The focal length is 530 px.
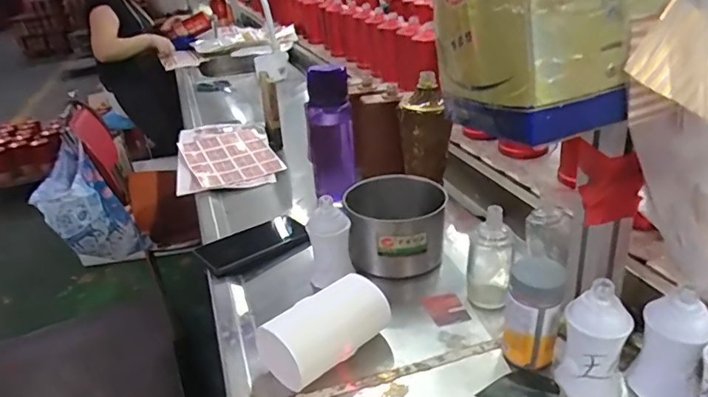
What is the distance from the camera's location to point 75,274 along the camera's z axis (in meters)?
2.020

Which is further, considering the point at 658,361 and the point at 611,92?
the point at 658,361

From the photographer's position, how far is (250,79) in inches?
72.18

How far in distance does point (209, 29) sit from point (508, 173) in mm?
1879

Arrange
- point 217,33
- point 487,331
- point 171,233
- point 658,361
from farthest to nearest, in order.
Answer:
point 217,33, point 171,233, point 487,331, point 658,361

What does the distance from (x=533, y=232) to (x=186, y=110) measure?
134.8 cm

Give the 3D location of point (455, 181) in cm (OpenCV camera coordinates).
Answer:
(18.6, -3.2, 96.6)

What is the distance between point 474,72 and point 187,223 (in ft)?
3.412

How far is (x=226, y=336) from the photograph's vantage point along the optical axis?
604 millimetres

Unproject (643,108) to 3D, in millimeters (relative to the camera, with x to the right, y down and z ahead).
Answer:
(219, -68, 399)

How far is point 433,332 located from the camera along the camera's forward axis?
1.983ft

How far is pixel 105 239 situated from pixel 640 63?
1.188 meters

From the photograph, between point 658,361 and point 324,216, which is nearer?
point 658,361

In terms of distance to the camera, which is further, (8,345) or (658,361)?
(8,345)

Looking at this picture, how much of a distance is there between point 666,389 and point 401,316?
0.927 ft

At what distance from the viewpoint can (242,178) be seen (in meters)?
1.010

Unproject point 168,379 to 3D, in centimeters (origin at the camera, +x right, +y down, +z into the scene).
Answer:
(-48.4, 47.5, 137.9)

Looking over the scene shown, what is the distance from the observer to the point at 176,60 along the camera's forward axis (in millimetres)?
1950

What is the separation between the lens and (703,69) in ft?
1.207

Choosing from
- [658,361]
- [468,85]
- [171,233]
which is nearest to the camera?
[468,85]

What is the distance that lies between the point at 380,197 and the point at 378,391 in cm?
30.5

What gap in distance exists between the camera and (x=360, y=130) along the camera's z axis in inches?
38.28

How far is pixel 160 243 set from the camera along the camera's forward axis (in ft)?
4.433
